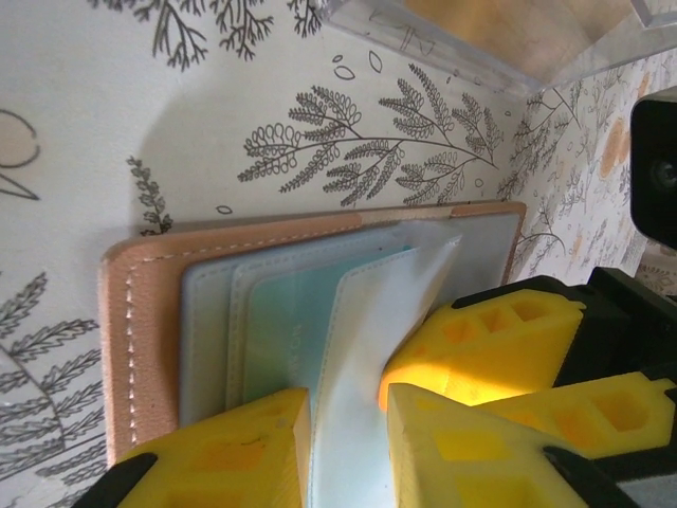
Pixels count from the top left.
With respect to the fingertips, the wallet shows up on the left side of the frame.
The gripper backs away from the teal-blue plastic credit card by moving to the right.
